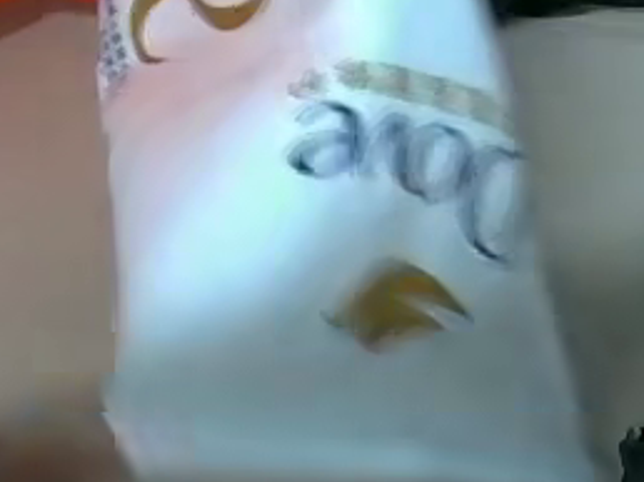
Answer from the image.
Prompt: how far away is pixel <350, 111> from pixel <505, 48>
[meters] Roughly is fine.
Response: Approximately 0.04 m.

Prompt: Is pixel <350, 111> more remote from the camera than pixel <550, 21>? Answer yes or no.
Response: No

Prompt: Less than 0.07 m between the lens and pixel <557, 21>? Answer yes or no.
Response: No

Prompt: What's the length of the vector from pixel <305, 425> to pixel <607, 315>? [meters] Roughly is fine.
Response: Around 0.05 m, point to point.

